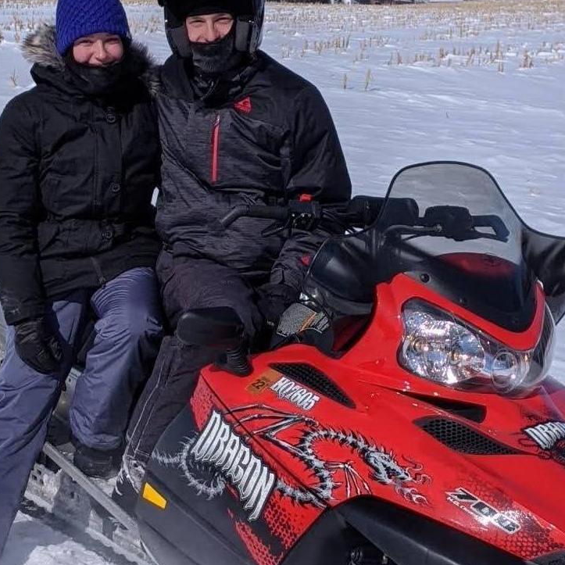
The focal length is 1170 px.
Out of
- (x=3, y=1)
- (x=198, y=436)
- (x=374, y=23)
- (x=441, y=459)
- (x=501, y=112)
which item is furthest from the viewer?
(x=3, y=1)

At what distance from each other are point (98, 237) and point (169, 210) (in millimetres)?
236

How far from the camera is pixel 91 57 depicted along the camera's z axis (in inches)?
141

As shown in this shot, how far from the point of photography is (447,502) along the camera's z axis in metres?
2.47

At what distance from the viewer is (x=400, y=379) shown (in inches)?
107

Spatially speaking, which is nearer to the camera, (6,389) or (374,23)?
(6,389)

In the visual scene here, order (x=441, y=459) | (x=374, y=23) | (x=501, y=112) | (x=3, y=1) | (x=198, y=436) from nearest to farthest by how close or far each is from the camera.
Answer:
(x=441, y=459) → (x=198, y=436) → (x=501, y=112) → (x=374, y=23) → (x=3, y=1)

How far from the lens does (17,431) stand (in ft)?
12.0

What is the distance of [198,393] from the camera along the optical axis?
3228 mm

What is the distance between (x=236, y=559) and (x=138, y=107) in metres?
1.51

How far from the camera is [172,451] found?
3.23m

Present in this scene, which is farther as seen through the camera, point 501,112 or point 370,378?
point 501,112

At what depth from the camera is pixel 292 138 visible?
360 centimetres

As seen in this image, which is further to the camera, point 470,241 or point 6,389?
point 6,389

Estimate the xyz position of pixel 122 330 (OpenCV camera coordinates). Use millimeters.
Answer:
(-473, 145, 3507)

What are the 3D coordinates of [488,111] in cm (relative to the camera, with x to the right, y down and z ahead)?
(248, -205, 1420)

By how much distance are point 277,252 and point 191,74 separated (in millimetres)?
610

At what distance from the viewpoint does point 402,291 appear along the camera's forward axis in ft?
9.07

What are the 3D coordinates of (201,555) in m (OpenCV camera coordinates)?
(-0.21, 0.72, 3.05)

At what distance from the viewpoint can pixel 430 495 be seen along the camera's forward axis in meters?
2.49

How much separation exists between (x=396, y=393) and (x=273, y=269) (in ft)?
3.01

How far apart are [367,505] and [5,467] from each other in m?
1.51

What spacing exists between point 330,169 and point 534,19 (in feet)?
97.5
